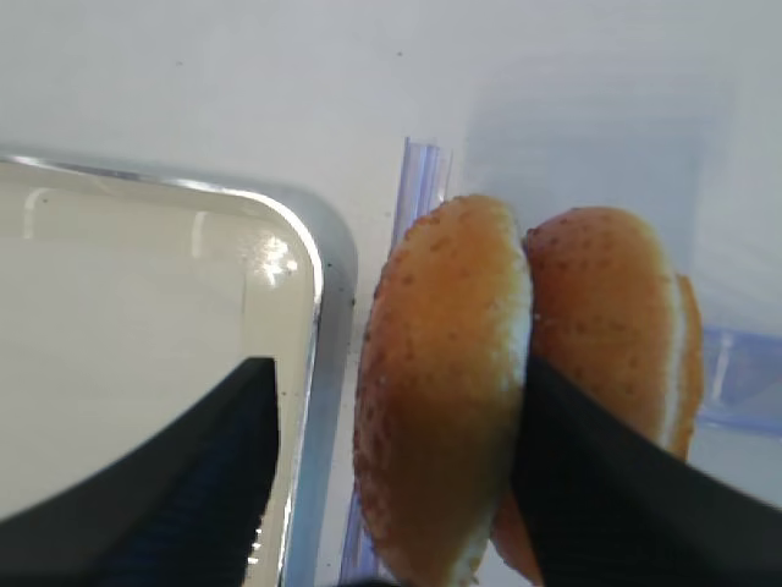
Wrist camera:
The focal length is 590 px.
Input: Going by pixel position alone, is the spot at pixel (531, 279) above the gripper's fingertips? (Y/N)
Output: Y.
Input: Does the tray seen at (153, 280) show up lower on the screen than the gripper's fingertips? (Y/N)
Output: N.
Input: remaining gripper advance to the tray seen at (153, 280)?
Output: Still 0.10 m.
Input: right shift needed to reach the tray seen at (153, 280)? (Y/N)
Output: N
